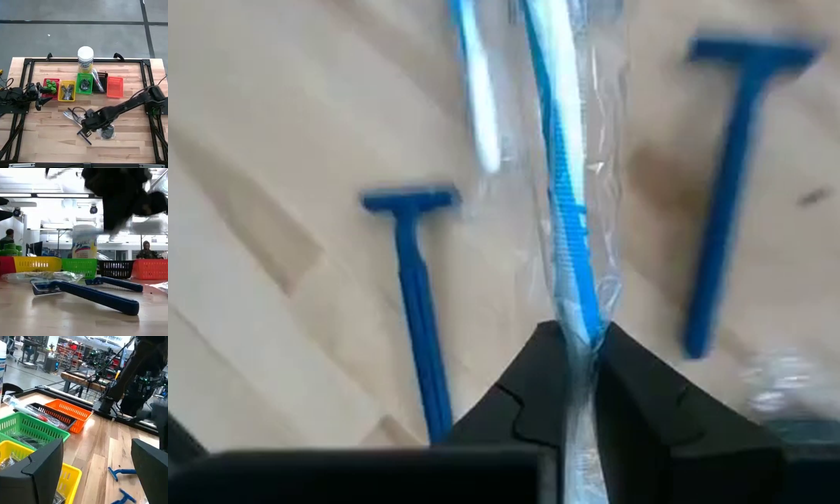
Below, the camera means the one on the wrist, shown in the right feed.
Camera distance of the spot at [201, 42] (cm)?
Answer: Its depth is about 22.3 centimeters.
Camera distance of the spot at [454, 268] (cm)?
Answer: Its depth is about 20.7 centimeters.
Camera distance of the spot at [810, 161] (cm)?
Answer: Its depth is about 16.4 centimeters.
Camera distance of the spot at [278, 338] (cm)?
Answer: Its depth is about 23.8 centimeters.
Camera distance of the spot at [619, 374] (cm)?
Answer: Its depth is about 7.7 centimeters.
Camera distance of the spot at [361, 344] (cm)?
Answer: Its depth is about 22.6 centimeters.
